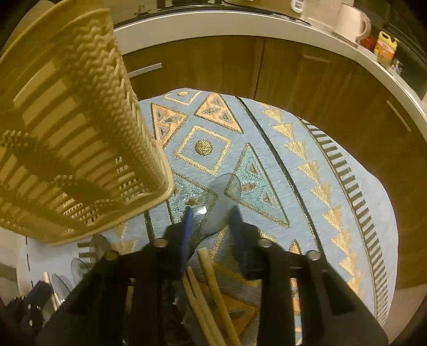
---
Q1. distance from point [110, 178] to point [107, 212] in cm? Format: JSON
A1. {"result_cm": 4.2}

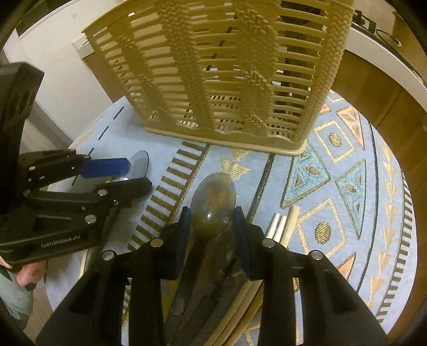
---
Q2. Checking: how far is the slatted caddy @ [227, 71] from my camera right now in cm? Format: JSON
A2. {"result_cm": 8.2}

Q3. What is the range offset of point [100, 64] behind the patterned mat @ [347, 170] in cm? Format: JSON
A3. {"result_cm": 26.9}

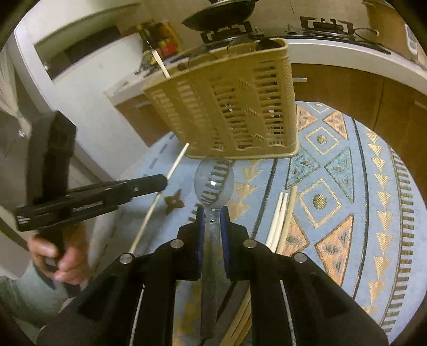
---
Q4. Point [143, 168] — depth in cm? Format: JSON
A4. {"result_cm": 33.0}

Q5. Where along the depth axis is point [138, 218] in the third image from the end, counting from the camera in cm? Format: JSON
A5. {"result_cm": 12.8}

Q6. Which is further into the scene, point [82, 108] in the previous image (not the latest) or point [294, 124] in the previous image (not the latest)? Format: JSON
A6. {"result": "point [82, 108] in the previous image (not the latest)"}

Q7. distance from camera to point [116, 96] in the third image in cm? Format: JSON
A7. {"result_cm": 57.0}

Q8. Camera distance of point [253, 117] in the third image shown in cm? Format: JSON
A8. {"result_cm": 17.5}

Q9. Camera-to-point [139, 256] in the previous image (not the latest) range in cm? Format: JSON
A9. {"result_cm": 6.6}

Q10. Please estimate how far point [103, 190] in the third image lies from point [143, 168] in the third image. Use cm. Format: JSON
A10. {"result_cm": 22.8}

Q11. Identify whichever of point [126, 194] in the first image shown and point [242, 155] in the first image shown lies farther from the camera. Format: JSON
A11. {"result": "point [242, 155] in the first image shown"}

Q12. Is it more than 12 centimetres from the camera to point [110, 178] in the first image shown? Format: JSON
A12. {"result": false}

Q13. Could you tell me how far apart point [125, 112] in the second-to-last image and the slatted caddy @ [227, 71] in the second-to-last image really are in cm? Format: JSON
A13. {"result_cm": 19.6}

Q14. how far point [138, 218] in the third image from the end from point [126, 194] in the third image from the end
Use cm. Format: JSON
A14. {"result_cm": 3.4}

